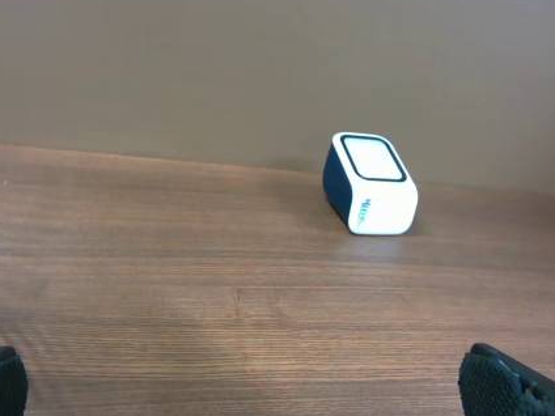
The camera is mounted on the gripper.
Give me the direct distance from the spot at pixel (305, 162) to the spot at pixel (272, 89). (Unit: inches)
5.0 inches
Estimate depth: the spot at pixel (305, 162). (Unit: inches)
26.0 inches
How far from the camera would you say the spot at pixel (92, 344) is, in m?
0.302 metres
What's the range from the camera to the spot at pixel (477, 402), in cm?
8.7 centimetres
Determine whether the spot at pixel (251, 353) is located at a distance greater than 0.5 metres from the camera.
nope
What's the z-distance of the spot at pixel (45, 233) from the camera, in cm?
40.5 centimetres
